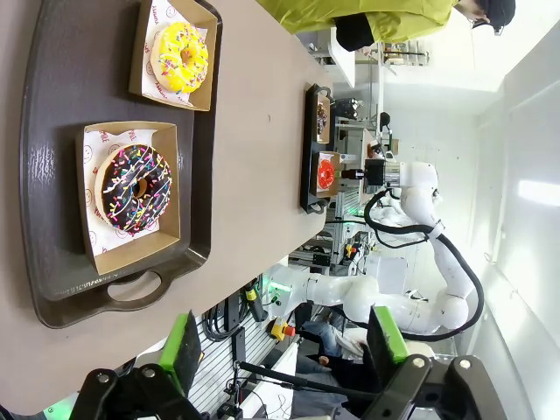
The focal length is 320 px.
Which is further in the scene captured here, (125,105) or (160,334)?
(160,334)

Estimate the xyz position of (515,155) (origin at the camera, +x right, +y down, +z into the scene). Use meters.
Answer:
(2.874, -0.717, 3.045)

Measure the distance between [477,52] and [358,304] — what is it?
4240mm

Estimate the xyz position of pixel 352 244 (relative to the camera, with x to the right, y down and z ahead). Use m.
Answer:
(0.690, 0.286, 2.938)

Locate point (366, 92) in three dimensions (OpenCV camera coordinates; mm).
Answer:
(1094, -1537, 3692)

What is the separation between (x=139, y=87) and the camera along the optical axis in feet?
0.962

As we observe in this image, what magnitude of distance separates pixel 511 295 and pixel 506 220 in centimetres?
95.1

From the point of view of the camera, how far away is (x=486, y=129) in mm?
3847

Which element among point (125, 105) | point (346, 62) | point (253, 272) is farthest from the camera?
point (346, 62)

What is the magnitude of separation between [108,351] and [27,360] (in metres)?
0.116

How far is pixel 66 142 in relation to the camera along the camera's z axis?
253mm

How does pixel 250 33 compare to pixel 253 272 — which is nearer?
pixel 250 33

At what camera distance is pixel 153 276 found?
387mm

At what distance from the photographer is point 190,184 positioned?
445 mm

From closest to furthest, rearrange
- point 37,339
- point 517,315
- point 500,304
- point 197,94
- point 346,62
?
point 37,339 < point 197,94 < point 346,62 < point 517,315 < point 500,304

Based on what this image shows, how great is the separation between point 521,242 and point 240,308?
3.329m

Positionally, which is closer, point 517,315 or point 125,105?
point 125,105

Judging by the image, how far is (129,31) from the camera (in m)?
0.293

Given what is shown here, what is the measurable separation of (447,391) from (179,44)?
1.308ft

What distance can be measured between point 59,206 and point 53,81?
4.72 inches

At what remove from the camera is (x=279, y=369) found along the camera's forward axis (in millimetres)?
1244

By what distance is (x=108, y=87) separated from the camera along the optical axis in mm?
288

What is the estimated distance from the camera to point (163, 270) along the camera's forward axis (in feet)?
1.308
